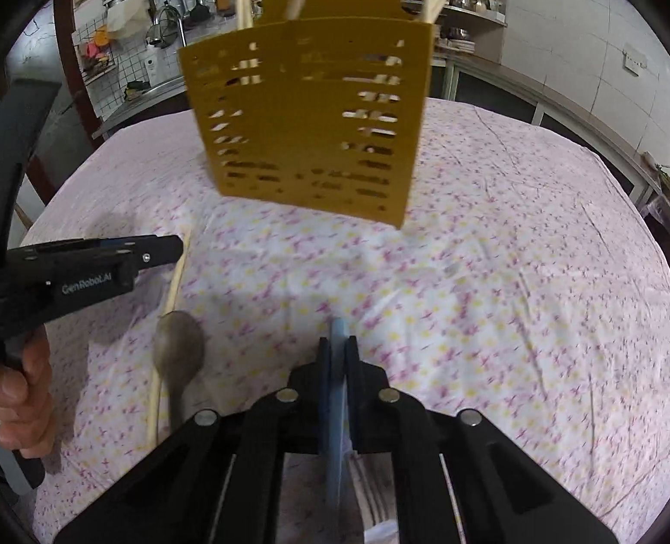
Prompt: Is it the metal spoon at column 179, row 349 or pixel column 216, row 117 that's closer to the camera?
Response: metal spoon at column 179, row 349

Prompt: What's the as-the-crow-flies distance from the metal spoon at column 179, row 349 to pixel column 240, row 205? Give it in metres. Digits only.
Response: 0.115

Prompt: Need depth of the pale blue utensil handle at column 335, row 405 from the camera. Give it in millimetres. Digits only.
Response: 108

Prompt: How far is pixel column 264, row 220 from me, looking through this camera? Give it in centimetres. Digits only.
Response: 17.7

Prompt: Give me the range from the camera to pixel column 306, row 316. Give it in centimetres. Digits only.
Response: 13.6

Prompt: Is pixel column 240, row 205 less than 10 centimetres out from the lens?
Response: No

